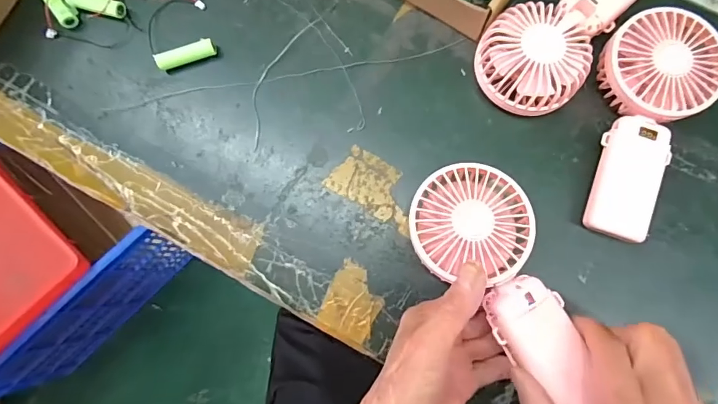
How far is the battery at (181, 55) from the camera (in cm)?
37.4
